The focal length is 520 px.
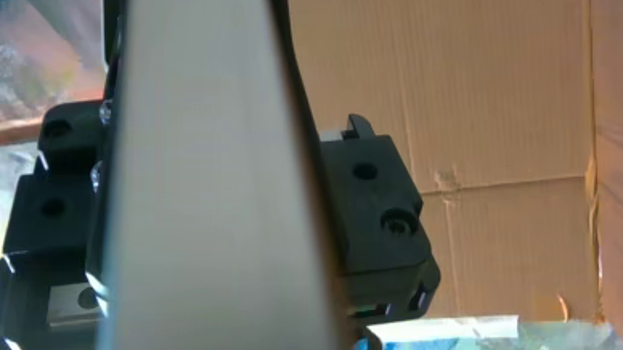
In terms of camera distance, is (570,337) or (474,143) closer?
(474,143)

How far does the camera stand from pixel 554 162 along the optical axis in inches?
29.18

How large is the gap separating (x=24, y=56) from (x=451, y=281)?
0.747 metres

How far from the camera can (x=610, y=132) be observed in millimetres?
663

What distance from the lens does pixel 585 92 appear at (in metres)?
0.709

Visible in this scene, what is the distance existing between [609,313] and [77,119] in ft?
2.602

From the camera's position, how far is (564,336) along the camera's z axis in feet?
2.691

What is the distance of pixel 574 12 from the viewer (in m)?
0.681

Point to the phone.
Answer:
(199, 195)

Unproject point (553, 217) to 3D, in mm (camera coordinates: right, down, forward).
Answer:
(320, 57, 765)

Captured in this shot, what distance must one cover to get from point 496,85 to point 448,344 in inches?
15.69

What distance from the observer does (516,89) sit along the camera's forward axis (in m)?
0.717

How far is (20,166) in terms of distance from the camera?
2.732 ft

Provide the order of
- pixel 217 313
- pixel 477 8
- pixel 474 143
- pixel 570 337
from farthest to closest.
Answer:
1. pixel 570 337
2. pixel 474 143
3. pixel 477 8
4. pixel 217 313

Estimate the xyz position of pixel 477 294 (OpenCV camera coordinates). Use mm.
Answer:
(237, 174, 815)

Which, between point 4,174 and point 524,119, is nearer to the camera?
point 524,119

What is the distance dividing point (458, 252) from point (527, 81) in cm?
25.5

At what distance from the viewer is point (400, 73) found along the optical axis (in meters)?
0.726
